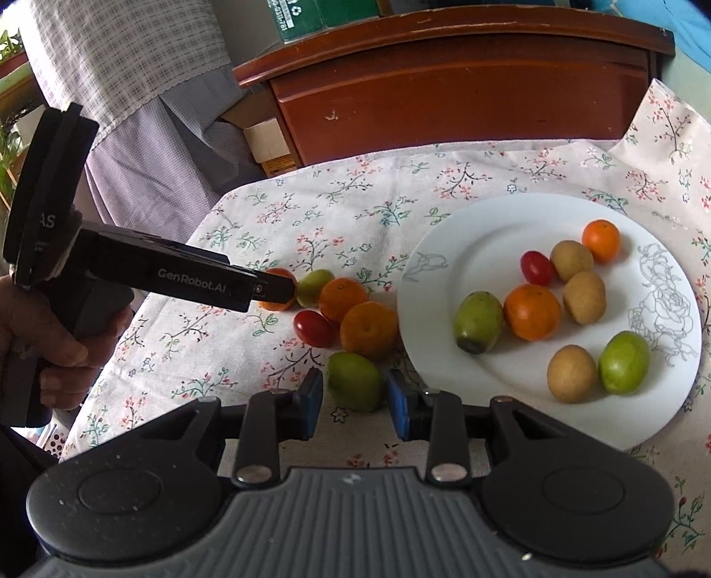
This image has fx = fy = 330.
The estimated depth of the point at (129, 167) from the camera is 0.465 meters.
The point at (95, 455) has a depth from the camera of 0.050 meters.
Comparing how far the point at (268, 237) and the point at (625, 251) are from the camera, the farther is the point at (268, 237).
